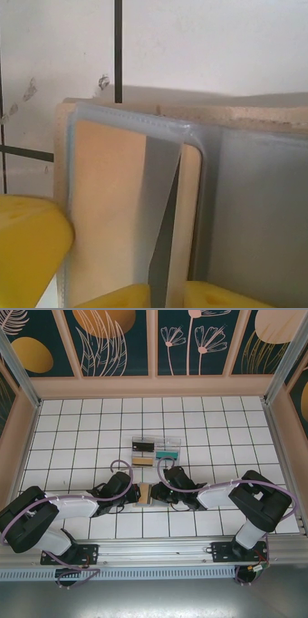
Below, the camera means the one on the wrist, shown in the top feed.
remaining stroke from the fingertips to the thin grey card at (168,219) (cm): 1.1
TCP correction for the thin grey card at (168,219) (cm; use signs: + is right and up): 0.0, 1.8
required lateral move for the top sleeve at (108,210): left
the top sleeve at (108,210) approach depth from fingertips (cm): 3.2
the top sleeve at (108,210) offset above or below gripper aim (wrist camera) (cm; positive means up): 0.7
